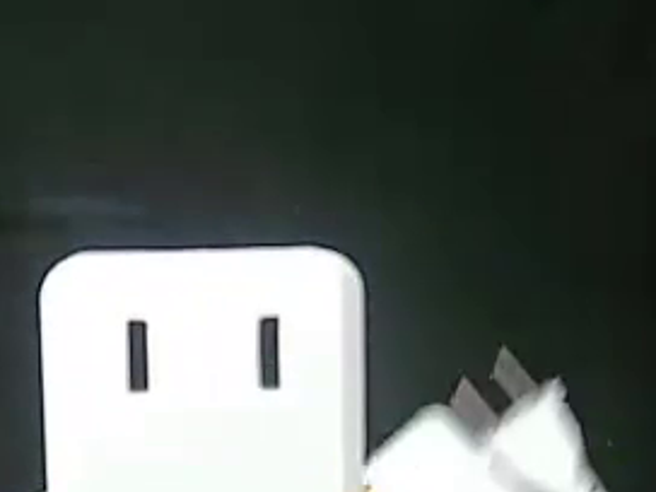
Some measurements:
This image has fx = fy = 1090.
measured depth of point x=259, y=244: 29.5 centimeters
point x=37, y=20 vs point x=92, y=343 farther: Point x=37, y=20
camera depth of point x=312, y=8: 30.1 centimeters
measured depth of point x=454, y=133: 29.8 centimeters
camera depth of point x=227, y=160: 29.8 centimeters
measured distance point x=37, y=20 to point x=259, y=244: 8.8 centimeters
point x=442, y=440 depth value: 27.3 centimeters
